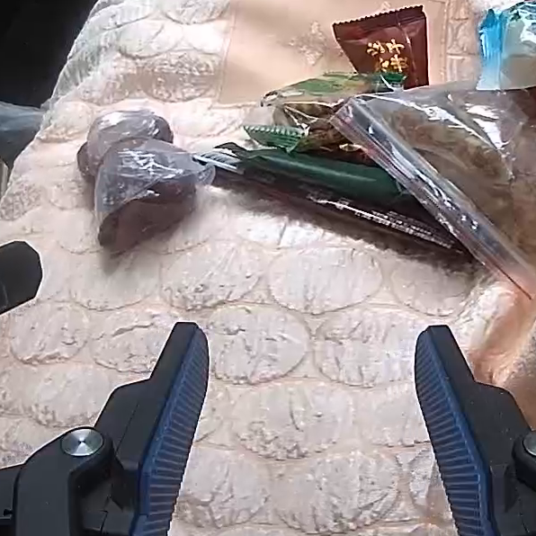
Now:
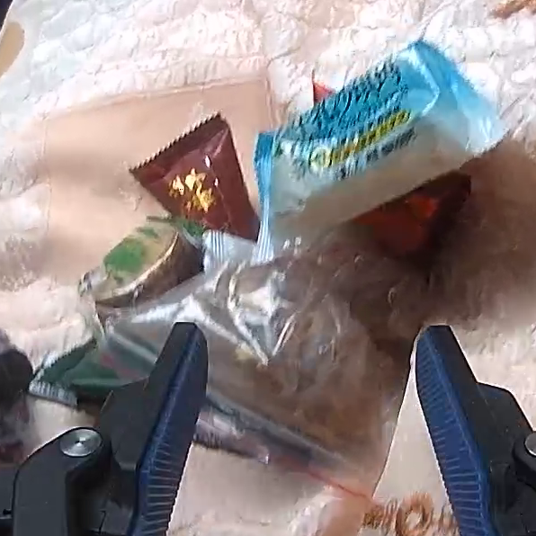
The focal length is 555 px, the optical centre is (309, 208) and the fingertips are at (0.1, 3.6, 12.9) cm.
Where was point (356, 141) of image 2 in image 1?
out of view
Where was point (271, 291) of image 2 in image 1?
[497, 105]
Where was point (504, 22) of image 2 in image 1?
out of view
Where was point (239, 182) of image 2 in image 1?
[425, 63]
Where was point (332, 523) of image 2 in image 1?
[504, 315]
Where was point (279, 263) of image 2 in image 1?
[504, 91]
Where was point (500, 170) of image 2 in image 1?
out of view
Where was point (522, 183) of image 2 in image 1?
out of view
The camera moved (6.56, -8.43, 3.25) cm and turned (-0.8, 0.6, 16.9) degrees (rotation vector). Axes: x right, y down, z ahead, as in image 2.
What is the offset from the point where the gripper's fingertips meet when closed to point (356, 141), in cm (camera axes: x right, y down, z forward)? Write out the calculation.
In image 1: out of view, so can't triangulate
Depth by eye ~ 15.2 cm
Right of the camera = (x - centre x) * depth / focal length = (356 - 309) * 15.2 / 555 = 1.3 cm
Down from the camera = (y - centre y) * depth / focal length = (141 - 208) * 15.2 / 555 = -1.8 cm
From the fingertips = (right, down, depth) - fingertips = (1.3, -1.8, 15.2) - (0.1, 3.6, 12.9) = (1.2, -5.4, 2.3) cm
Between the fingers? no
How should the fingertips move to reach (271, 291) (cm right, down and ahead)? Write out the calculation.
In image 1: (497, 105)
Lens distortion: large, but it mostly cancels out here
With the camera's turn undone = (497, 105) rotated by (0.8, -0.6, -16.9) degrees = (452, 48)
Parallax in y = 48 - 291 = -243 px
Pixels from centre = 48 - 208 = -160 px
Depth = (focal length * move down - pixels from centre * move ahead) / parallax = (555 * (-8.43) - (-160) * 3.25) / (-243) = (-4678.65 - (-520)) / (-243) = -4158.65 / (-243) = 17.1 cm
Right of the camera = (x - centre x) * depth / focal length = (271 - 309) * 17.1 / 555 = -1.2 cm
Down from the camera = (y - centre y) * depth / focal length = (291 - 208) * 17.1 / 555 = 2.6 cm
From the fingertips = (right, down, depth) - fingertips = (-1.2, 2.6, 17.1) - (0.1, 3.6, 12.9) = (-1.3, -1.0, 4.2) cm
Between the fingers? no
